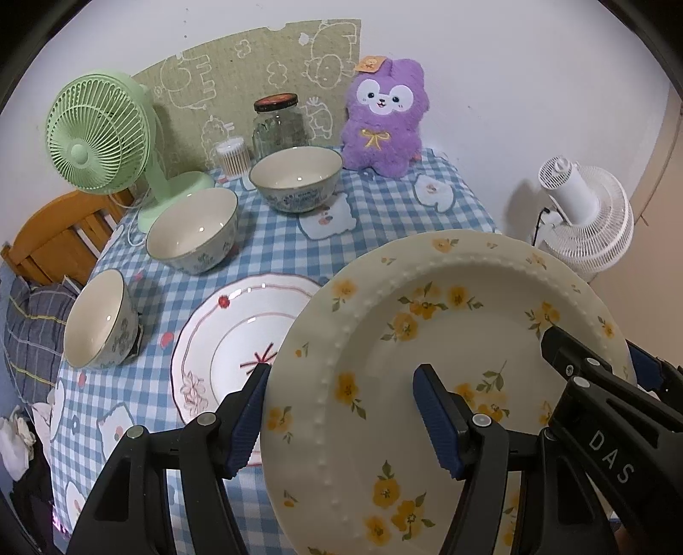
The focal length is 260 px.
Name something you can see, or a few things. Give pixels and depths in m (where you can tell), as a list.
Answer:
- yellow-flowered plate [448, 384]
- purple plush toy [384, 124]: 0.337 m
- red-trimmed plate [226, 342]: 0.243 m
- desk [384, 222]: 0.340 m

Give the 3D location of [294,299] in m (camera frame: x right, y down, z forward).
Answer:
(-0.049, 0.001, 0.250)

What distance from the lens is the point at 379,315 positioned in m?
0.119

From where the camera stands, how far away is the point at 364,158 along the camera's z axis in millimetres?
385

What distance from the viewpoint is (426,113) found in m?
0.411

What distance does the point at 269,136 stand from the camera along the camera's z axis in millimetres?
349

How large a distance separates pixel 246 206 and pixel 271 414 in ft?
1.177

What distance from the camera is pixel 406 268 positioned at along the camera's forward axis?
0.407 ft

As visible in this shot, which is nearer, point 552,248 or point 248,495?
point 248,495

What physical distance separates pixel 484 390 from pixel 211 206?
1.145ft

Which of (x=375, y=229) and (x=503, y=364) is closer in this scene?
(x=503, y=364)

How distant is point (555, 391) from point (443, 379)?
7.1cm

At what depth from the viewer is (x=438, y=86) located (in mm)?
358

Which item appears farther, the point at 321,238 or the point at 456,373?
the point at 321,238

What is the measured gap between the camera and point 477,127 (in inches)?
16.91

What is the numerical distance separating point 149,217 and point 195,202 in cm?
16.2

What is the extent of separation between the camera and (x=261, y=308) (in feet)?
0.838

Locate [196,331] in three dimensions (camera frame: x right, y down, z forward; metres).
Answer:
(-0.145, 0.033, 0.226)
